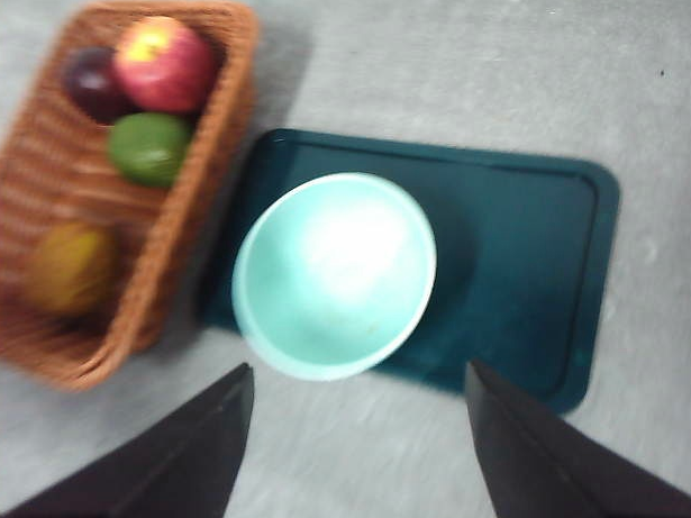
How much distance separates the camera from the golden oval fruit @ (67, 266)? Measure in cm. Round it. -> Roughly 36cm from the viewpoint.
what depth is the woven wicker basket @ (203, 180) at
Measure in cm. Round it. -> Close to 37cm.
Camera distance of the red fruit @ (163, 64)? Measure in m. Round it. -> Around 0.37m.
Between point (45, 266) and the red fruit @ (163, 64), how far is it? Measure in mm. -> approx 166mm
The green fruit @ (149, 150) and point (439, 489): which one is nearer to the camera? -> Pretty sure it's point (439, 489).
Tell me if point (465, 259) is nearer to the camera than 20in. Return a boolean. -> true
